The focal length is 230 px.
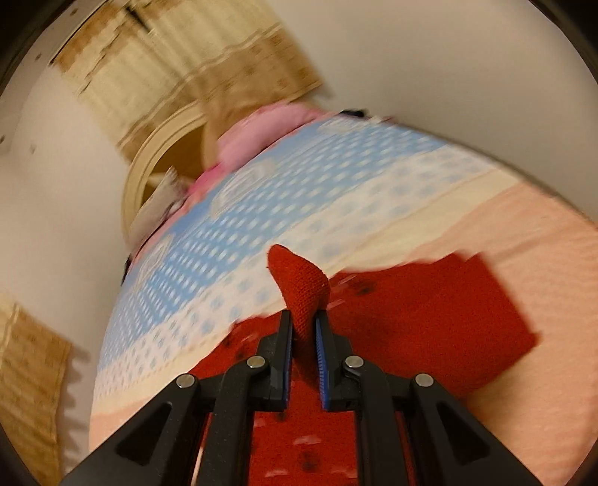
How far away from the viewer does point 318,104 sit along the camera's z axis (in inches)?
55.31

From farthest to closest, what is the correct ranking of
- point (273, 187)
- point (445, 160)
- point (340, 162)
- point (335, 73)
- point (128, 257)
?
point (128, 257) → point (335, 73) → point (273, 187) → point (340, 162) → point (445, 160)

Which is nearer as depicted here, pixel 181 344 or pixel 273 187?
pixel 181 344

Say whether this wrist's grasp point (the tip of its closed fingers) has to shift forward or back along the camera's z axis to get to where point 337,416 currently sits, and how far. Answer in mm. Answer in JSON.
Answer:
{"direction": "forward", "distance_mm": 89}

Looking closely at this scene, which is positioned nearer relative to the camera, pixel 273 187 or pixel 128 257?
pixel 273 187

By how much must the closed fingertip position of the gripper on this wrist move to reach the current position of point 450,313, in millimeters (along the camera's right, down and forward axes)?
(179, 30, 101)

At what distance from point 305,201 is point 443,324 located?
42.6cm

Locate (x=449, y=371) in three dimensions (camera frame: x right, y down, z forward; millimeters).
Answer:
(159, 121, 187)

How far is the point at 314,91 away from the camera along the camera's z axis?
52.70 inches

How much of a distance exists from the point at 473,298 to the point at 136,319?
3.131ft

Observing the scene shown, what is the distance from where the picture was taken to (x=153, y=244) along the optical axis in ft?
3.739

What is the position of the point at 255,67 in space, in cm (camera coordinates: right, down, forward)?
(-29.1, -122.5, 109.6)

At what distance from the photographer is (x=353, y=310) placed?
0.302 metres

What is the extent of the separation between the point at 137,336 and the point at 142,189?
4.092 feet

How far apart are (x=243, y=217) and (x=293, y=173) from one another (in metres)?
0.215

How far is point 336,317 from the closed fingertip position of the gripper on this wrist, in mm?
188

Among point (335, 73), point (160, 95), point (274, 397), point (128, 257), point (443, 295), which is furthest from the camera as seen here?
point (128, 257)

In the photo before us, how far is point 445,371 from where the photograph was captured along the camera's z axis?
0.189m

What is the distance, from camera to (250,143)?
1.036 metres

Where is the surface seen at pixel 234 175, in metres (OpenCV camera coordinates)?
(-0.322, -0.401, 1.048)

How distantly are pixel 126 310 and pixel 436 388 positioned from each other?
1135 millimetres

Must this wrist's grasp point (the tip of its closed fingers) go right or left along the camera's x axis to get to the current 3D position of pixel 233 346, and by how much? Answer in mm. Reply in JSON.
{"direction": "left", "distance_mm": 116}

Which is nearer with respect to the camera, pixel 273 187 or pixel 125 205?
pixel 273 187

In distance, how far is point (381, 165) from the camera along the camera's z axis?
19.77 inches

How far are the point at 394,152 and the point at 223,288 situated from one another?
53.5 centimetres

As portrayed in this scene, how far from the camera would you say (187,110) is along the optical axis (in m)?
1.157

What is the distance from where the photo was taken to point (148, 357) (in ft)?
1.608
